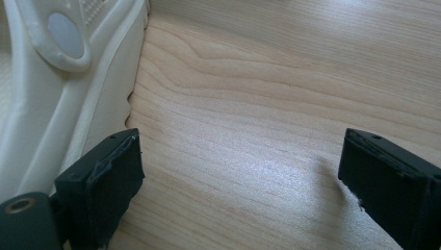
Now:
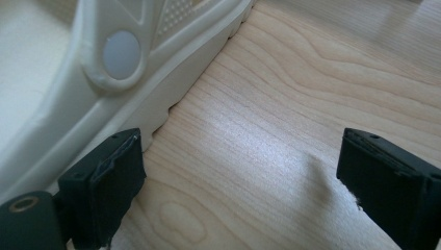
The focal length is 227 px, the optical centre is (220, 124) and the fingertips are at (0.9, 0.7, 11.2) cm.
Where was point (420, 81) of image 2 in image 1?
[288, 66]
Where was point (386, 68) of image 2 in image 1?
[259, 58]
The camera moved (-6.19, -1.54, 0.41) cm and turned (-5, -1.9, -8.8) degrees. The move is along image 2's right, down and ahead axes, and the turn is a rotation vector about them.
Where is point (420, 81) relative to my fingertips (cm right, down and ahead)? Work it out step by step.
Match in image 1: (288, 66)
Lens distortion: small
With the camera's turn undone = (288, 66) rotated by (5, 1.9, 8.8) degrees = (308, 56)
Shift in x = 308 − 420 = -112 px
Pixels from centre = 308 − 220 = 88 px
Depth = (focal length × move right − pixels from centre × move ahead) ÷ shift = (227 × (-6.19) − 88 × 0.41) ÷ (-112) = (-1405.13 − 36.08) ÷ (-112) = -1441.21 ÷ (-112) = 12.9 cm
Right of the camera = (x − centre x) × depth ÷ focal length = (420 − 220) × 12.9 ÷ 227 = 11.4 cm
Down from the camera = (y − centre y) × depth ÷ focal length = (81 − 124) × 12.9 ÷ 227 = -2.4 cm
Offset = (right, down, depth) − fingertips = (11.4, -2.4, 12.9) − (0.9, 0.7, 11.2) = (10.5, -3.1, 1.7) cm
Would closing now pinch that exact spot? no
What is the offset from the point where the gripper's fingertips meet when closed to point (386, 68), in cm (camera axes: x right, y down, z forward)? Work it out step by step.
Match in image 1: (259, 58)
Lens distortion: small
With the camera's turn undone = (259, 58) rotated by (5, 1.9, 8.8) degrees = (280, 43)
Shift in x = 280 − 386 = -106 px
Pixels from centre = 280 − 220 = 60 px
Depth = (focal length × move right − pixels from centre × move ahead) ÷ shift = (227 × (-6.19) − 60 × 0.41) ÷ (-106) = (-1405.13 − 24.6) ÷ (-106) = -1429.73 ÷ (-106) = 13.5 cm
Right of the camera = (x − centre x) × depth ÷ focal length = (386 − 220) × 13.5 ÷ 227 = 9.9 cm
Down from the camera = (y − centre y) × depth ÷ focal length = (68 − 124) × 13.5 ÷ 227 = -3.3 cm
Offset = (right, down, depth) − fingertips = (9.9, -3.3, 13.5) − (0.9, 0.7, 11.2) = (9.0, -4.0, 2.3) cm
Would closing now pinch that exact spot? no
